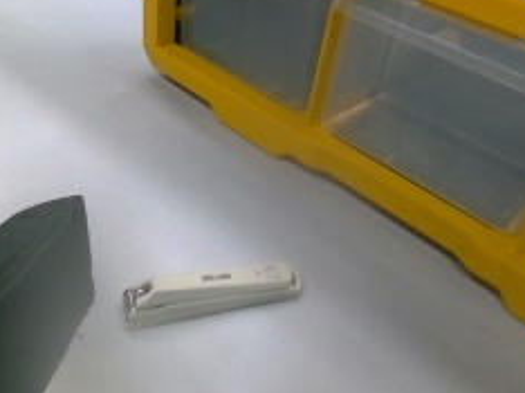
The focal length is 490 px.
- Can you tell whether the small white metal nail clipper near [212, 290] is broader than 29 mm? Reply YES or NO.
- NO
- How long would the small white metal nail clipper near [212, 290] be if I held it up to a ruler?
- Measured along its longest side, the small white metal nail clipper near [212, 290] is about 69 mm.
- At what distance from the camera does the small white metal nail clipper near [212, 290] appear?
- The distance between the lens and the small white metal nail clipper near [212, 290] is 184 mm.
